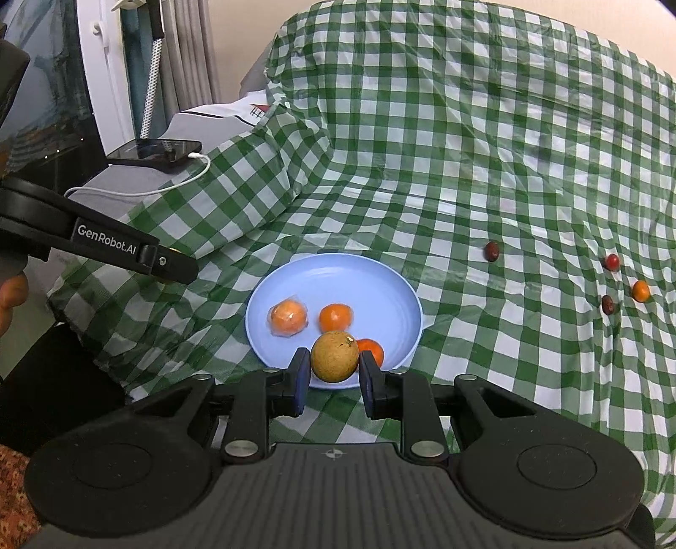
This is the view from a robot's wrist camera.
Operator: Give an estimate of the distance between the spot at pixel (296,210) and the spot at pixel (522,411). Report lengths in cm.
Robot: 52.8cm
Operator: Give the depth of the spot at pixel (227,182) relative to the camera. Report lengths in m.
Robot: 0.439m
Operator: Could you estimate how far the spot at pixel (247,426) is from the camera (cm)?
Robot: 6.5cm
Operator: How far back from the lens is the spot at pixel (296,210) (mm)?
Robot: 555mm
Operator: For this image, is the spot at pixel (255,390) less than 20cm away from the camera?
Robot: Yes
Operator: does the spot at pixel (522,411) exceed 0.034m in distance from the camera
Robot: Yes
